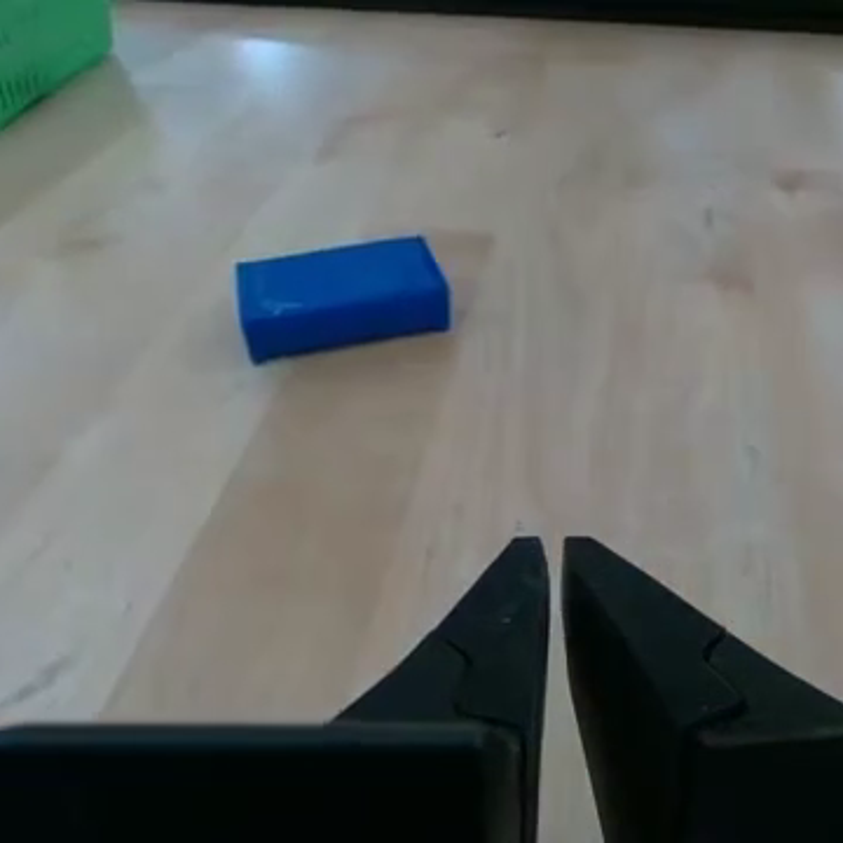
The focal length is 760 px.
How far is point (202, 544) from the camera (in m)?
0.176
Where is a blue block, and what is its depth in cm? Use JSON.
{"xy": [350, 293], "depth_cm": 22.5}
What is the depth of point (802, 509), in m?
0.184
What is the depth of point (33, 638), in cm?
15.8
